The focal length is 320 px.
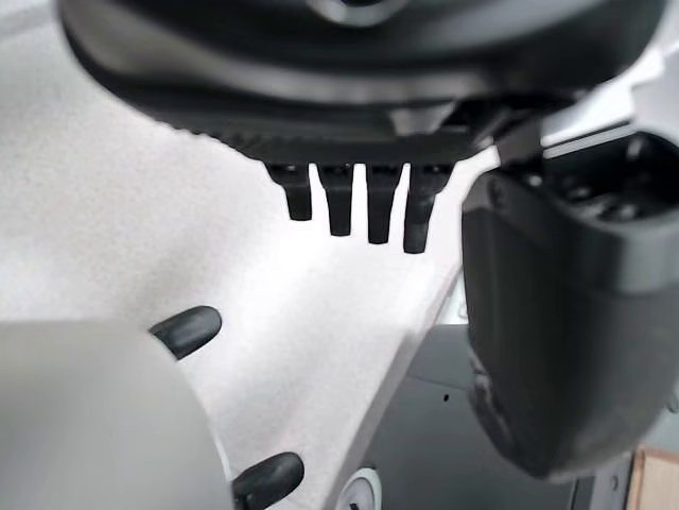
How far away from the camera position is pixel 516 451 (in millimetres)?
78

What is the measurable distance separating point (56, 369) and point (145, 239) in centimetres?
39.2

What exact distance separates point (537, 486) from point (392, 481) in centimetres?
21.3

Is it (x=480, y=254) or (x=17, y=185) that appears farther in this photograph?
(x=17, y=185)

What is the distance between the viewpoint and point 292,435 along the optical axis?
1.829 feet

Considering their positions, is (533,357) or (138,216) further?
(138,216)

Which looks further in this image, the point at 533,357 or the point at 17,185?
the point at 17,185

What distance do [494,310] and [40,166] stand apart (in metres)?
0.656

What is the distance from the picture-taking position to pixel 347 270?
2.136ft

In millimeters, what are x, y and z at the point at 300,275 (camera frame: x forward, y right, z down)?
(610, -104, 19)

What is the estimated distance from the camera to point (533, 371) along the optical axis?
0.064 meters

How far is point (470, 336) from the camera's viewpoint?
3.42 inches

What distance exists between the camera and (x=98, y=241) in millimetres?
488

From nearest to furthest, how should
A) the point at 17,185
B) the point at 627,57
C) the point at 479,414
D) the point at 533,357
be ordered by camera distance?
the point at 627,57 → the point at 533,357 → the point at 479,414 → the point at 17,185

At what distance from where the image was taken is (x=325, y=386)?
594mm

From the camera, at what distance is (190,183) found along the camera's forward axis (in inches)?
21.73

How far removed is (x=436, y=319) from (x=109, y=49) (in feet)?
2.339

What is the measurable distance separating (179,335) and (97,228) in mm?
210

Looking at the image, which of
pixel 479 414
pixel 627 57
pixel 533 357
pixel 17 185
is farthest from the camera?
pixel 17 185

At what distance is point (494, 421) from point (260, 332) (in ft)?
1.734

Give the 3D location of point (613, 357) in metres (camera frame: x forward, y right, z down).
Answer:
(0.052, 0.041, 0.015)

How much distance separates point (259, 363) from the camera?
0.556 meters

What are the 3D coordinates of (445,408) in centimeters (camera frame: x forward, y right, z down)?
(44.9, 12.5, 19.9)
